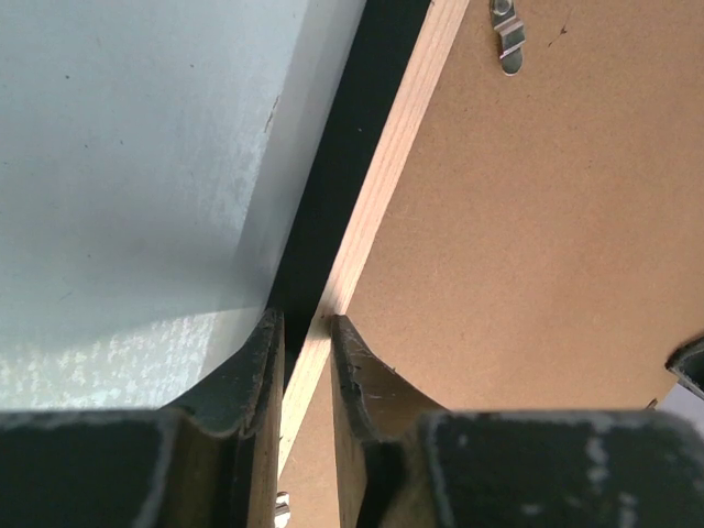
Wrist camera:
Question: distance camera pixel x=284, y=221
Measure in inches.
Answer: 5.6

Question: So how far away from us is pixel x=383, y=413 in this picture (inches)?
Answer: 2.9

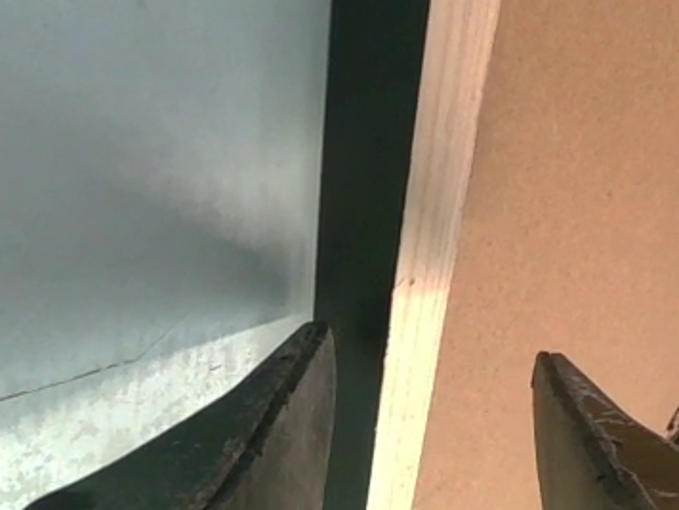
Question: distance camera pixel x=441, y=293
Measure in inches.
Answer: 6.1

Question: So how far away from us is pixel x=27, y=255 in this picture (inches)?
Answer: 4.4

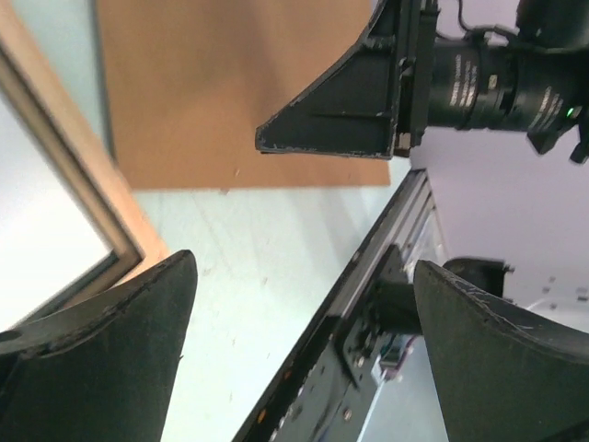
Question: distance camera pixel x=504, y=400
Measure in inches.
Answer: 3.1

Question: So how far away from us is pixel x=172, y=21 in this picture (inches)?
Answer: 10.9

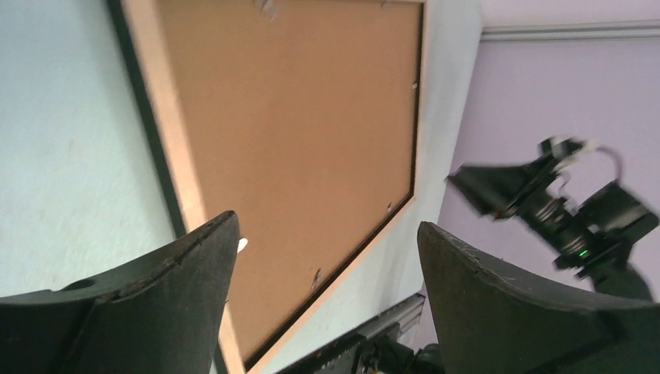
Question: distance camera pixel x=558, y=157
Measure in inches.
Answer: 17.8

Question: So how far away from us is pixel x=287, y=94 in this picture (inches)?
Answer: 11.7

